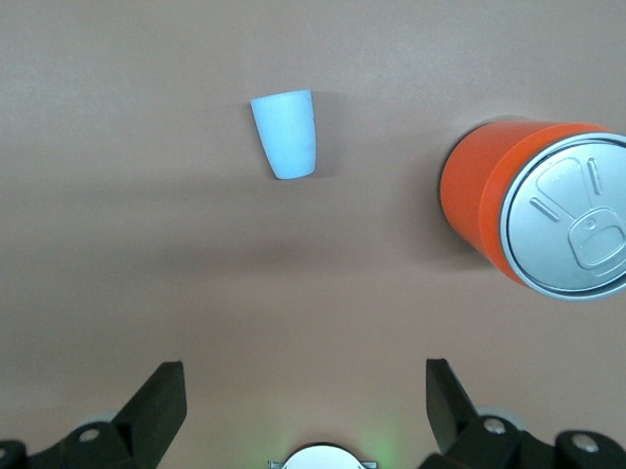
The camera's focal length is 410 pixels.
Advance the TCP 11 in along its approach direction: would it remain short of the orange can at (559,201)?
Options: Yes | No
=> No
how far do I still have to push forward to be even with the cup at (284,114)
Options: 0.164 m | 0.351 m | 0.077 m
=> 0.351 m
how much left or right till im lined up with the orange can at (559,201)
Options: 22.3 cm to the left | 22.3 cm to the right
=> 22.3 cm to the right
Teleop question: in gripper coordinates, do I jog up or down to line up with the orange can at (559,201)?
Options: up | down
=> up
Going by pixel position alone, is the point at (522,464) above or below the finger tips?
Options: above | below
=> below
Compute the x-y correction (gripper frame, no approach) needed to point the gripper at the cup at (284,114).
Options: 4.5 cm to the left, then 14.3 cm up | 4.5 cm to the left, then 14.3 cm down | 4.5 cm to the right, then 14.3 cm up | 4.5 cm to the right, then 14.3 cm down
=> 4.5 cm to the left, then 14.3 cm up
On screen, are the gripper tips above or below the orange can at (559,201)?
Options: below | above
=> below
